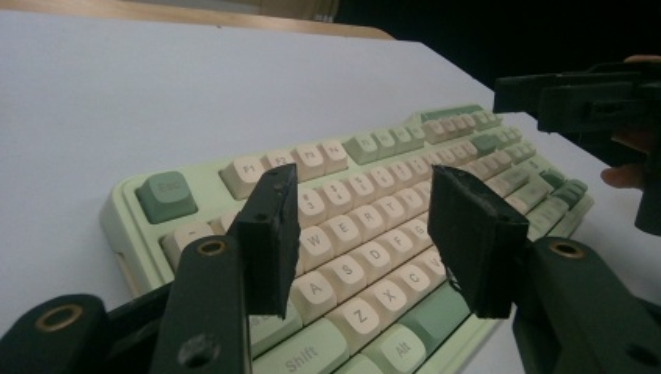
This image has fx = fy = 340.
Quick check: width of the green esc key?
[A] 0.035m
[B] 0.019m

B

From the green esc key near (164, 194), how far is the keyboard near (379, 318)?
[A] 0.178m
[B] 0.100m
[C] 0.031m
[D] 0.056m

B

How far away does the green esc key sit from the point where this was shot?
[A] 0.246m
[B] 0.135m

B

